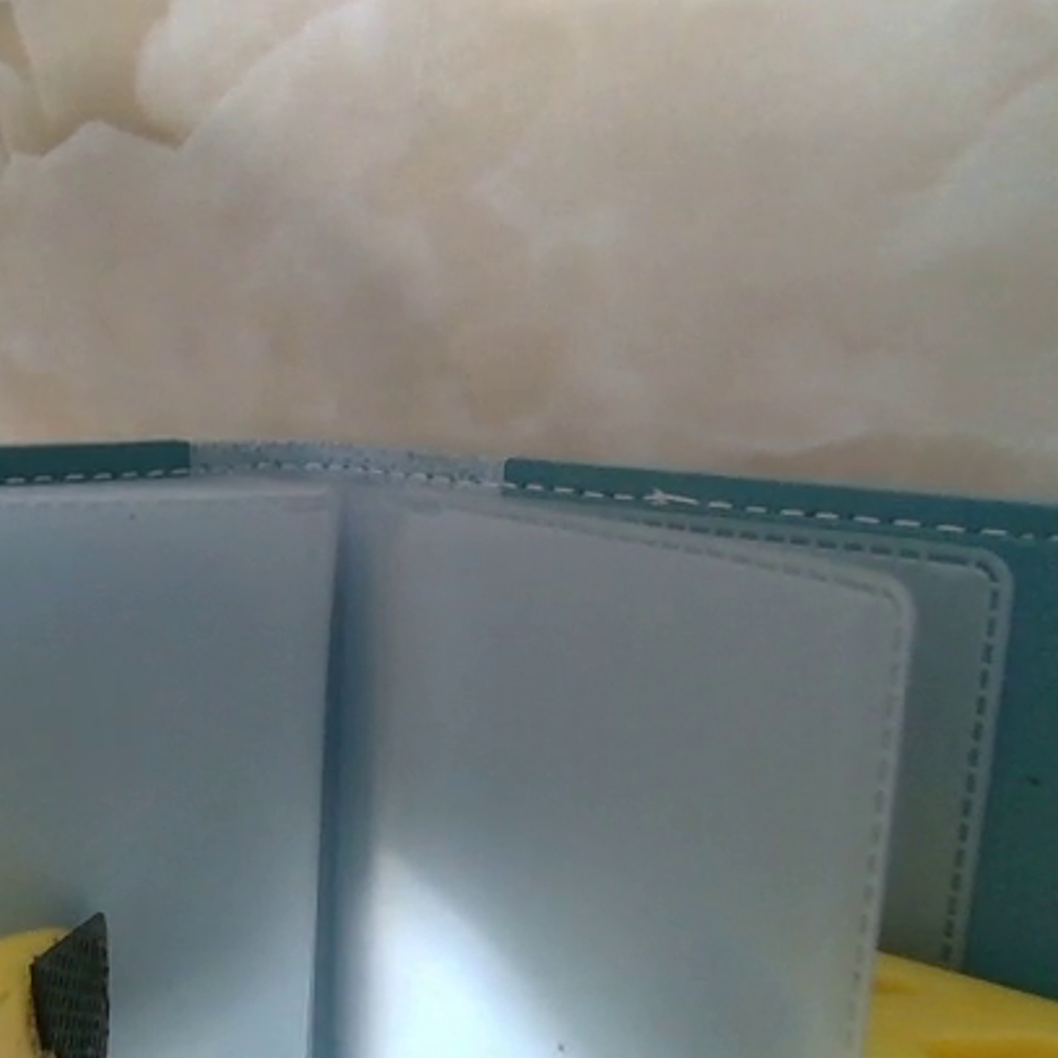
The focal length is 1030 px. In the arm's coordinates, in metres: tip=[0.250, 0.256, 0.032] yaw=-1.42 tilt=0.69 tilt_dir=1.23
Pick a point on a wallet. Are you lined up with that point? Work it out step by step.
Wallet: at (500, 804)
Spot straight below the gripper: (415, 977)
Offset right in the image ≈ 0.010 m
Offset up in the image ≈ 0.020 m
Image right, in the arm's axes = (cos(yaw), sin(yaw)) = (cos(-1.42), sin(-1.42)) = (0.150, -0.989)
Image up, in the arm's axes = (-sin(yaw), cos(yaw)) = (0.989, 0.150)
Move = offset right · image right + offset up · image up = 0.010 · (0.150, -0.989) + 0.020 · (0.989, 0.150) = (0.021, -0.007) m
Target = tip + move = (0.250, 0.256) + (0.021, -0.007) = (0.271, 0.249) m
Distance to move = √(0.021² + (-0.007)²) = 0.022 m
Lined up (within 0.02 m)? 0.022 ≥ 0.02, so no
